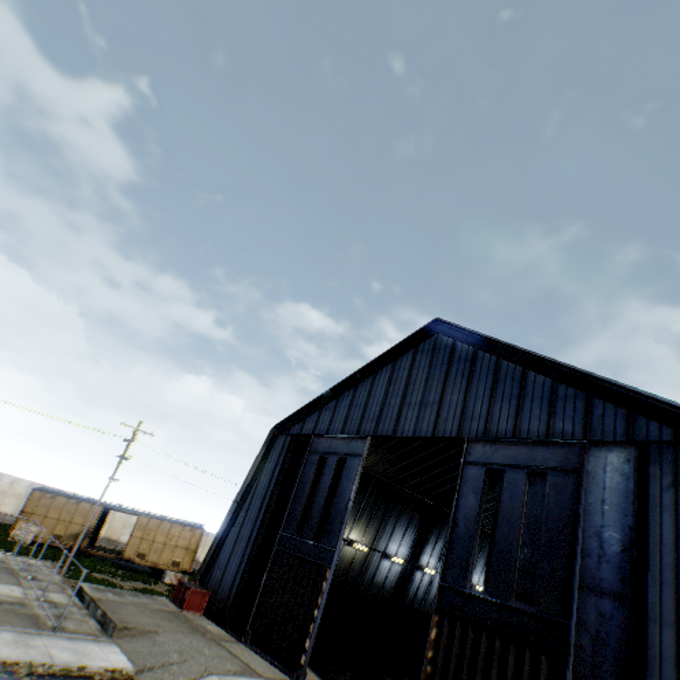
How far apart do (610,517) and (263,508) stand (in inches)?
724

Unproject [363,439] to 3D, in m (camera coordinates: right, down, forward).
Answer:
(1.25, 5.24, 21.88)

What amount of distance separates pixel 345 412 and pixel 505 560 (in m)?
12.0

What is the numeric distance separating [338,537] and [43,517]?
84.3 ft

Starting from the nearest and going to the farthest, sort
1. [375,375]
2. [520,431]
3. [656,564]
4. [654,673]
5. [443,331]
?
[654,673], [656,564], [520,431], [443,331], [375,375]

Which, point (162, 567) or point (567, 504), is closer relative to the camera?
point (567, 504)

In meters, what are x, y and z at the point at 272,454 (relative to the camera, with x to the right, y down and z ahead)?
(-4.11, 7.45, 27.34)

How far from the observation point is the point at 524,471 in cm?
1501

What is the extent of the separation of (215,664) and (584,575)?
13709 mm

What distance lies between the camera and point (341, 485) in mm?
21325

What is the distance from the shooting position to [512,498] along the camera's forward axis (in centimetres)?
1482

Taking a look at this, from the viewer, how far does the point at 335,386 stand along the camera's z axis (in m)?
25.7

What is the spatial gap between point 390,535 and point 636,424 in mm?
25781

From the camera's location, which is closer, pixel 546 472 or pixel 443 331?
pixel 546 472

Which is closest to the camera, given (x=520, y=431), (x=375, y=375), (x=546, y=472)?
(x=546, y=472)

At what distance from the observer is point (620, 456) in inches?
520

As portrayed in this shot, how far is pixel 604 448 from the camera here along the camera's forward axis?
13.7m

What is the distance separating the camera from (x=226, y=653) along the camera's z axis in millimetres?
18000

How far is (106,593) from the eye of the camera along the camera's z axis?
2187cm

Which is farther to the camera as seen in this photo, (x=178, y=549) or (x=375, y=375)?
(x=178, y=549)

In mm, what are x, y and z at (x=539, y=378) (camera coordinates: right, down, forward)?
(7867, 1641, 16720)

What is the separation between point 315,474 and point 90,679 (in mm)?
12754

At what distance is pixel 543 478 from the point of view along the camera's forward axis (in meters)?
14.6
